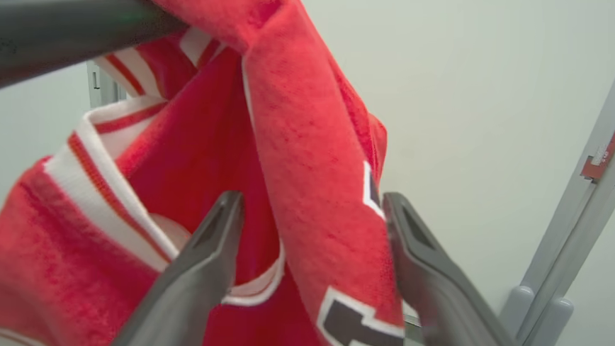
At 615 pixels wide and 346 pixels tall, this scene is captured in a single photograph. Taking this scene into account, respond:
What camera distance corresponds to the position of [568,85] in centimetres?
53.8

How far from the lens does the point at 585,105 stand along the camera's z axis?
0.538 m

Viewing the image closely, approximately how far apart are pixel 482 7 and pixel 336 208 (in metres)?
0.593

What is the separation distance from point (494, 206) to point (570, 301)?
226 millimetres

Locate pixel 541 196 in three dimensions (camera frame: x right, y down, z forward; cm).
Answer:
(40.4, 4.1, 59.8)

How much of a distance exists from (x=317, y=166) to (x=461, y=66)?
22.86 inches

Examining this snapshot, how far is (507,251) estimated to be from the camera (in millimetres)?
645

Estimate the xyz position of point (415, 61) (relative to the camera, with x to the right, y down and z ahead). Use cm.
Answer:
(18.8, -19.3, 60.2)

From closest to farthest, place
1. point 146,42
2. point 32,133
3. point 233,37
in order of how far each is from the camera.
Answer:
1. point 233,37
2. point 146,42
3. point 32,133

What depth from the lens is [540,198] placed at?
60.1cm

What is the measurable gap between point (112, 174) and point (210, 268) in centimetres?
4.6

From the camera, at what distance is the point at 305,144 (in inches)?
3.54

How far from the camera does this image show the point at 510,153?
23.42 inches

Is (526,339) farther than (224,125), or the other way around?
(526,339)

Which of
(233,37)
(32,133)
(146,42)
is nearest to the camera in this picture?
(233,37)

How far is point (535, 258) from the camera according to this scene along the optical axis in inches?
24.89

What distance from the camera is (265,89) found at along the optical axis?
89 mm

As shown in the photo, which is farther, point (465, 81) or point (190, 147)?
point (465, 81)

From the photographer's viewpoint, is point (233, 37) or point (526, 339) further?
point (526, 339)

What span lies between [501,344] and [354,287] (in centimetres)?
3.6

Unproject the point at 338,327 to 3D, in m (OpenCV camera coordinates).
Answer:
(0.008, 0.040, 0.090)

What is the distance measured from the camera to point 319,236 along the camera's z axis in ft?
0.295

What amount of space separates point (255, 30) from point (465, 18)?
0.579 m
